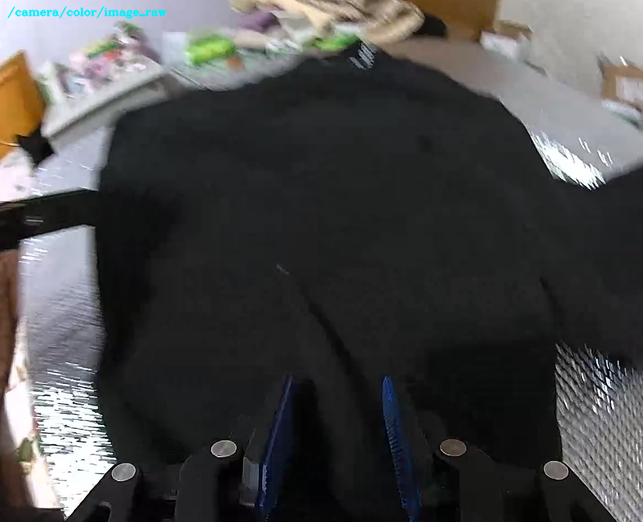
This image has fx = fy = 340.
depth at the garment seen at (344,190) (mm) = 195
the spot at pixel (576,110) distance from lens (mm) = 315
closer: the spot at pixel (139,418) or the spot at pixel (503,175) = spot at pixel (139,418)
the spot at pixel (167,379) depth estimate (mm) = 133
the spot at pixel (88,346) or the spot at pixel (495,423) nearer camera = spot at pixel (495,423)
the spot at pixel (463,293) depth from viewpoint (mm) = 149
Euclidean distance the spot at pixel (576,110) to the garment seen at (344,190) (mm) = 363
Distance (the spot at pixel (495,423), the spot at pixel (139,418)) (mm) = 150
